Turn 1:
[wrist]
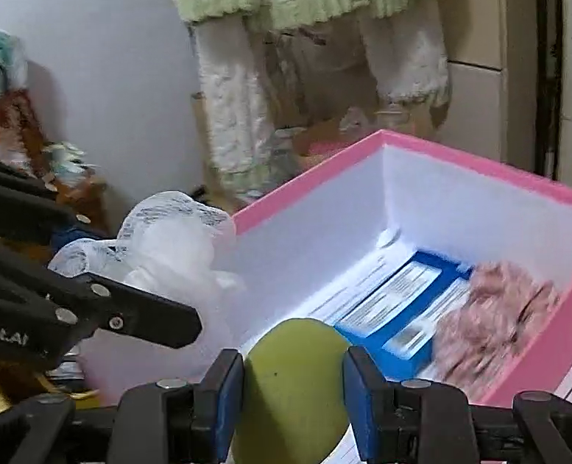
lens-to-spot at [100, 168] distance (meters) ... 1.4
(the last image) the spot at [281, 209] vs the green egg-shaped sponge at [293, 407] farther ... spot at [281, 209]
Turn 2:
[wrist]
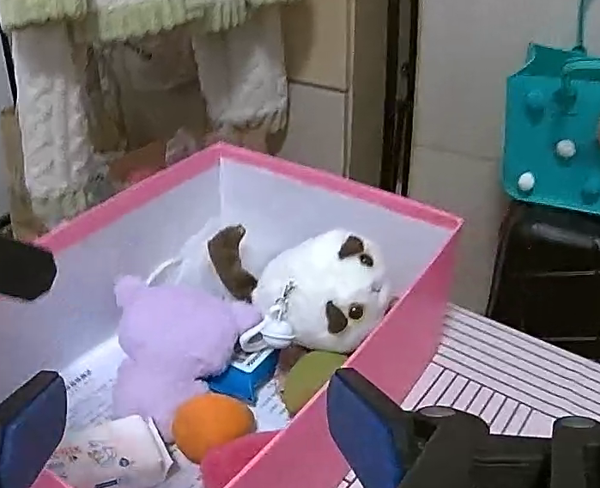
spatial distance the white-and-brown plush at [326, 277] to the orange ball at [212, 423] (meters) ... 0.1
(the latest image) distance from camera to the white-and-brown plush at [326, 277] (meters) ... 0.4
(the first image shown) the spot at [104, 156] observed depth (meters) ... 1.4
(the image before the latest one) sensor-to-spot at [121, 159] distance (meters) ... 1.5
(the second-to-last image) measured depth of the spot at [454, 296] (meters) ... 0.4
